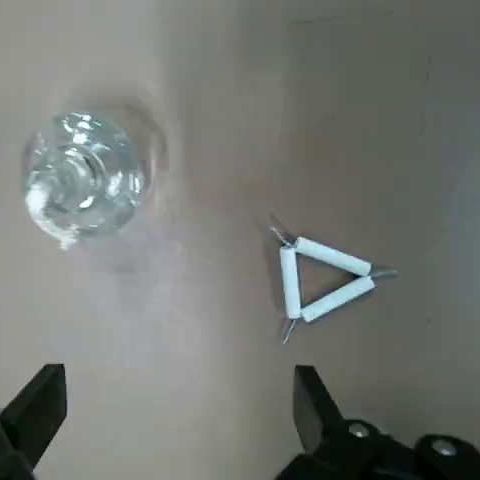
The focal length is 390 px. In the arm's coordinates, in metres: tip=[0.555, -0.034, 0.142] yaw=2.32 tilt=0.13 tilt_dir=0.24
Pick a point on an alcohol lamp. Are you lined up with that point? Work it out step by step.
Alcohol lamp: at (82, 189)
Where the gripper would land: (207, 267)
Error right in the image ≈ -0.067 m
Error up in the image ≈ 0.065 m
Image right, in the arm's axes = (cos(yaw), sin(yaw)) = (cos(2.32), sin(2.32)) = (-0.681, 0.732)
Image up, in the arm's axes = (-sin(yaw), cos(yaw)) = (-0.732, -0.681)
Move = error right × image right + error up × image up = -0.067 × (-0.681, 0.732) + 0.065 × (-0.732, -0.681) = (-0.002, -0.093) m
Target = tip + move = (0.555, -0.034) + (-0.002, -0.093) = (0.553, -0.127) m
Distance to move = √((-0.002)² + (-0.093)²) = 0.093 m
Lined up (within 0.02 m)? 0.093 ≥ 0.02, so no
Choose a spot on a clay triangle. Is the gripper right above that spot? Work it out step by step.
Clay triangle: at (326, 283)
Where the gripper would land: (207, 267)
Error right in the image ≈ 0.090 m
Error up in the image ≈ -0.012 m
Image right, in the arm's axes = (cos(yaw), sin(yaw)) = (cos(2.32), sin(2.32)) = (-0.681, 0.732)
Image up, in the arm's axes = (-sin(yaw), cos(yaw)) = (-0.732, -0.681)
Move = error right × image right + error up × image up = 0.090 × (-0.681, 0.732) + (-0.012) × (-0.732, -0.681) = (-0.053, 0.074) m
Target = tip + move = (0.555, -0.034) + (-0.053, 0.074) = (0.502, 0.040) m
Distance to move = √((-0.053)² + 0.074²) = 0.091 m
Lined up (within 0.02 m)? 0.091 ≥ 0.02, so no
